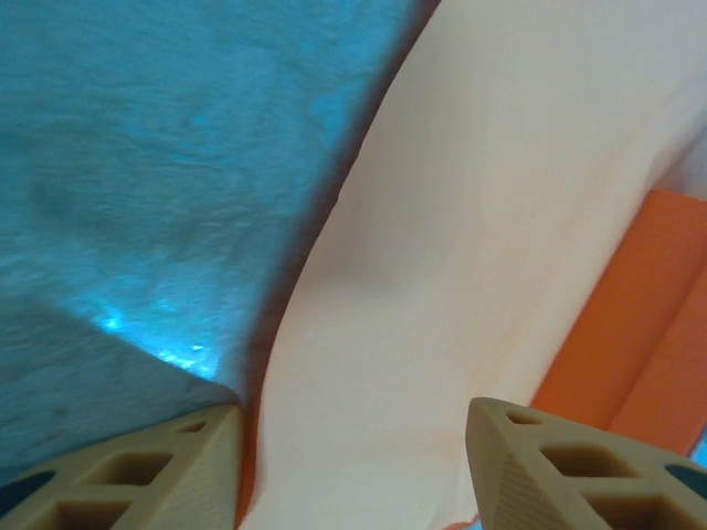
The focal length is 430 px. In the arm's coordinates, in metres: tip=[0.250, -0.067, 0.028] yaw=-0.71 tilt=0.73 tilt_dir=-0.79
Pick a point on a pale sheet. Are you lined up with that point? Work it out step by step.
Pale sheet: at (499, 179)
Spot straight below the gripper: (308, 378)
Gap right in the image: about 0.069 m
Gap up in the image: about 0.036 m
Image right, in the arm's axes = (cos(yaw), sin(yaw)) = (cos(-0.71), sin(-0.71)) = (0.758, -0.652)
Image up, in the arm's axes = (-sin(yaw), cos(yaw)) = (0.652, 0.758)
Move = gap right * image right + gap up * image up = 0.069 * (0.758, -0.652) + 0.036 * (0.652, 0.758) = (0.076, -0.018) m
New position = tip + move = (0.250, -0.067) + (0.076, -0.018) = (0.326, -0.085) m
Length of the move = sqrt(0.076^2 + (-0.018)^2) = 0.078 m
Lined up (within 0.02 m)? 0.078 >= 0.02, so no
